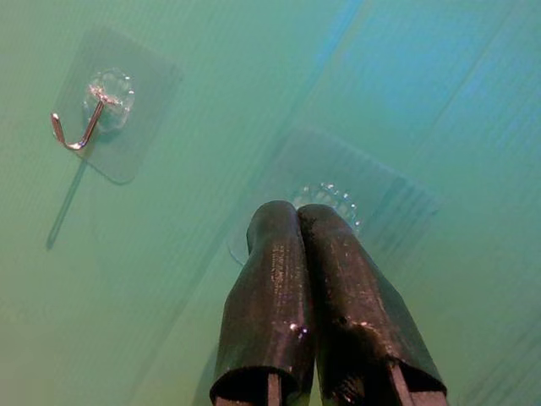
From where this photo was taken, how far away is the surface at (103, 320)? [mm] It's 159 mm away.
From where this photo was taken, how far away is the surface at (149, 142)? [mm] It's 152 mm away.
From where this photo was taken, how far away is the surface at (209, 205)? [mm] It's 143 mm away.
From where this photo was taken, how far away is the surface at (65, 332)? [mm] It's 165 mm away.
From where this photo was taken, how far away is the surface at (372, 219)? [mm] It's 122 mm away.
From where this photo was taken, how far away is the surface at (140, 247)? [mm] It's 153 mm away.
